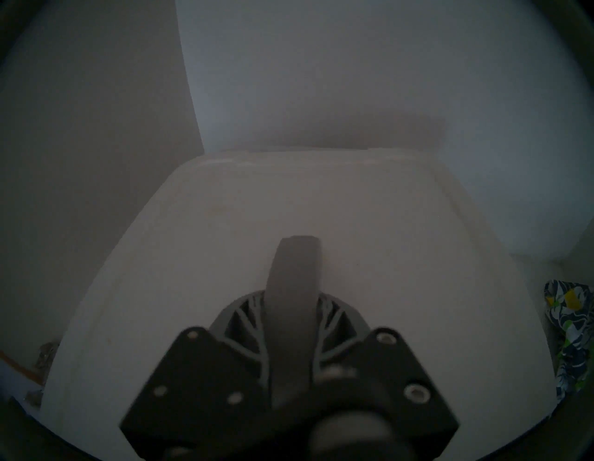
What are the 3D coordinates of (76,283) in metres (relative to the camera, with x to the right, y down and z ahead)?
(-0.301, 0.077, 0.260)

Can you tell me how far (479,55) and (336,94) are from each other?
0.761ft

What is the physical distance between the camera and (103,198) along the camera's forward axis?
0.953 feet

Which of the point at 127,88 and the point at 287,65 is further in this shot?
the point at 287,65

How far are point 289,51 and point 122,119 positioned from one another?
27.5 centimetres

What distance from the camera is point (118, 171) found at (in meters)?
0.306

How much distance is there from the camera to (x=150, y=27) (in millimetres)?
276

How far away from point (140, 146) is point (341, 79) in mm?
340

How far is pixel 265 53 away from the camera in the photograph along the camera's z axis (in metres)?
0.338

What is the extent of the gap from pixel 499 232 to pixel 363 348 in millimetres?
570

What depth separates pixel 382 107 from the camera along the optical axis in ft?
1.153

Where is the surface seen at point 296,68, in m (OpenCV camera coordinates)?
(0.005, -0.259, 0.344)

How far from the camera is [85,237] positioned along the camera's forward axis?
0.884 ft

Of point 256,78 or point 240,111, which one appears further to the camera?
point 240,111

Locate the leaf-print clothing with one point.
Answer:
(569, 322)

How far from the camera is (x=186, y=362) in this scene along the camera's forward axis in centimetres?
6.0

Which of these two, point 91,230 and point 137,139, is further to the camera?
point 137,139

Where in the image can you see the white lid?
(225, 257)

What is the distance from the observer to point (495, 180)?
370 millimetres
